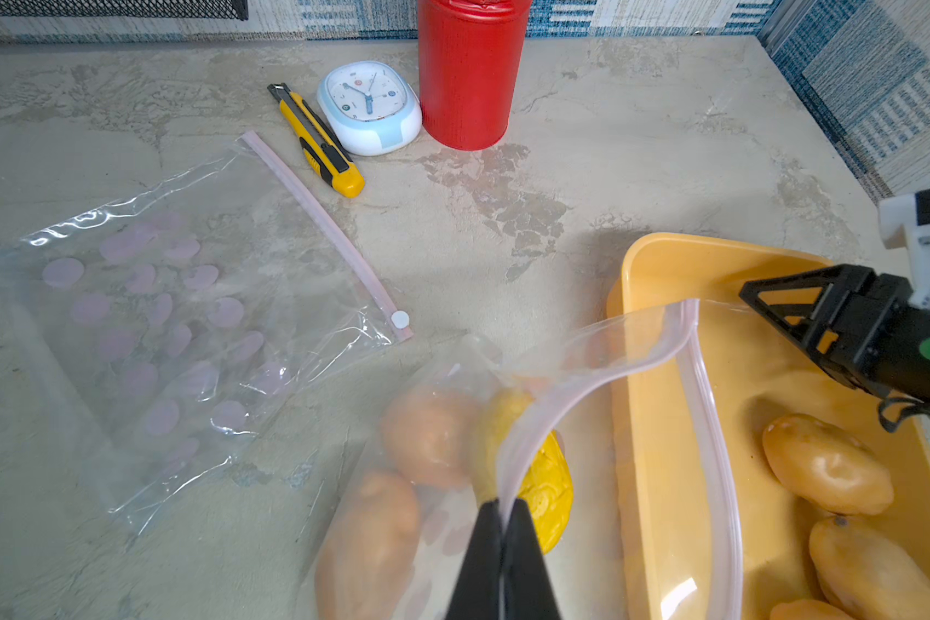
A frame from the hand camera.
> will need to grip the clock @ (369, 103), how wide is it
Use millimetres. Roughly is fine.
94 millimetres
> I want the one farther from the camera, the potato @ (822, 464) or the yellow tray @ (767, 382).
The yellow tray
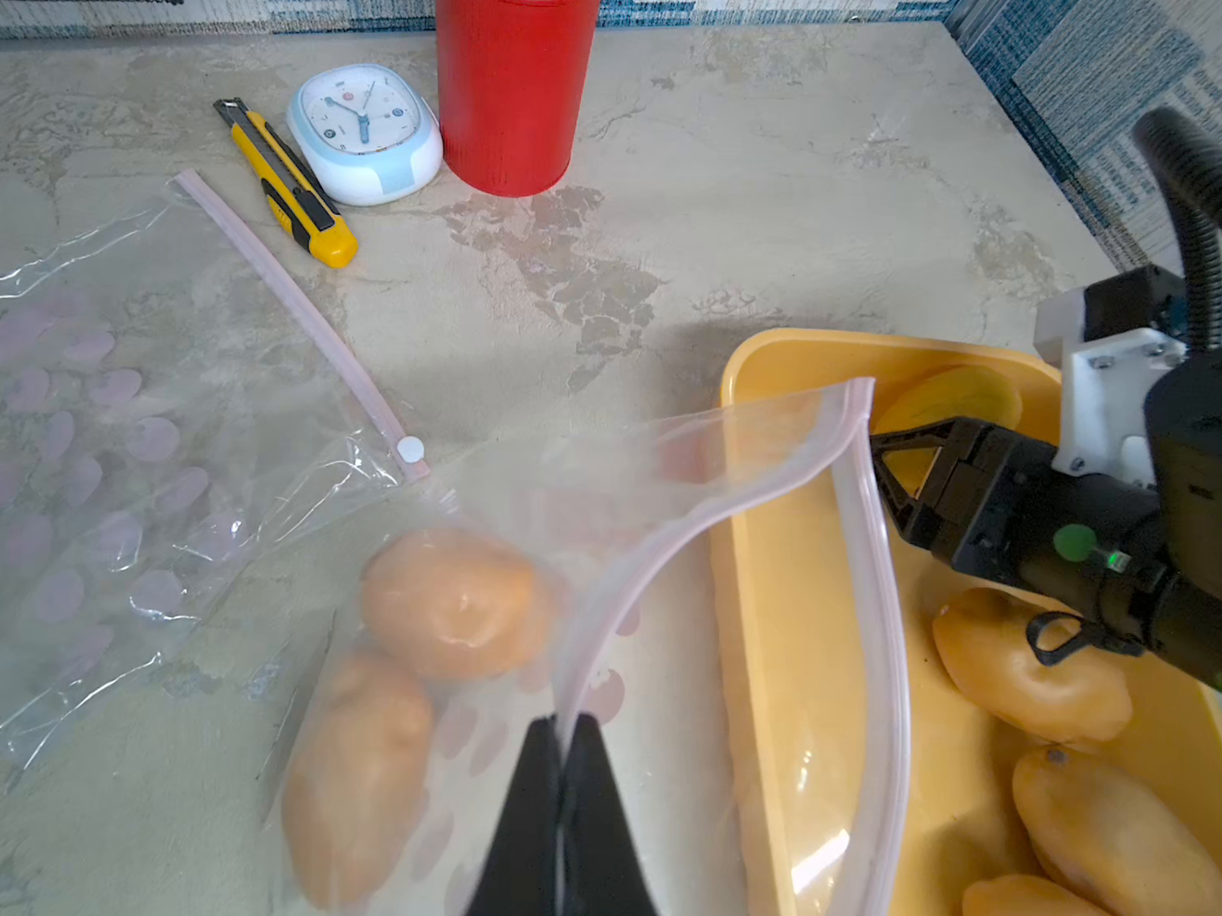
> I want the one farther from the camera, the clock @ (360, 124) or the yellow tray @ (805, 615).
The clock
